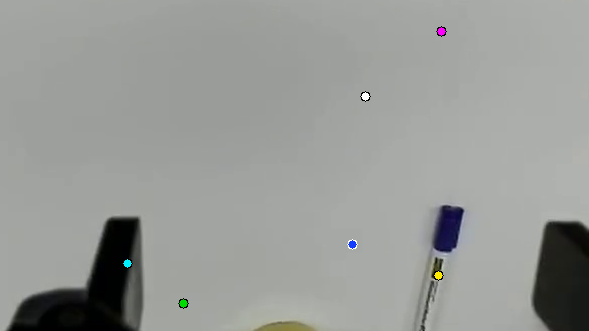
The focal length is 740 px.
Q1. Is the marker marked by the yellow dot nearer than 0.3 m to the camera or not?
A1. No.

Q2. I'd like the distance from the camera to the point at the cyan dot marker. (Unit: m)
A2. Approximately 0.133 m.

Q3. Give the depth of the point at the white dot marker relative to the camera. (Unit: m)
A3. Approximately 0.607 m.

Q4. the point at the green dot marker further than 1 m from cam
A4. No.

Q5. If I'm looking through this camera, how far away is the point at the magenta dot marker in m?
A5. Approximately 0.598 m.

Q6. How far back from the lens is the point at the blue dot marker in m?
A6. Approximately 0.650 m.

